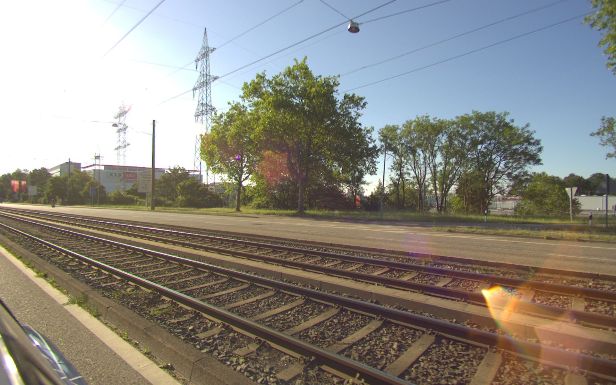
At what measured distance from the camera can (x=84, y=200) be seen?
74.5 m

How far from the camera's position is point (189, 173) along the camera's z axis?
223 ft

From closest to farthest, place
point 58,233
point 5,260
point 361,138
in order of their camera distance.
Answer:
point 5,260
point 58,233
point 361,138

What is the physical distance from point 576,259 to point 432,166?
4737cm

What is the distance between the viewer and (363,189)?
52111 mm

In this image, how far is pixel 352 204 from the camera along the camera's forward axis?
163 ft

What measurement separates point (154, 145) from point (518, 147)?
159 ft

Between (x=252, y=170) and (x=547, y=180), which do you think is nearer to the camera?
(x=252, y=170)

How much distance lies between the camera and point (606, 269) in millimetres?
6749

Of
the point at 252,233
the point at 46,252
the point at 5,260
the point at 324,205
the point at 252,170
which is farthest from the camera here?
the point at 324,205

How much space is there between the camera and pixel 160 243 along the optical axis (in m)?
11.1

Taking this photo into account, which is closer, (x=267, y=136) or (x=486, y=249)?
(x=486, y=249)

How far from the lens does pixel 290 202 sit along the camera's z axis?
171ft

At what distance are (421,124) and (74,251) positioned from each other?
47353 millimetres

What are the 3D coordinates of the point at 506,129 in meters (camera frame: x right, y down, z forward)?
(25.60, -7.58, 40.31)

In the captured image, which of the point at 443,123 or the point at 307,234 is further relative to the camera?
the point at 443,123

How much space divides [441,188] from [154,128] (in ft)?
146

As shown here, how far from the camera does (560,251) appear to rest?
9737 mm

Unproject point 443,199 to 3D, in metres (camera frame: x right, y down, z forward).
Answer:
(22.70, 1.25, 51.85)

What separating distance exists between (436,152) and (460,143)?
18.3 feet

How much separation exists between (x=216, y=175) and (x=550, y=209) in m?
65.1

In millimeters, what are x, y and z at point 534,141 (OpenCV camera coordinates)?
(30295, -6327, 42031)

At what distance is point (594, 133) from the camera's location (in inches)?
1962
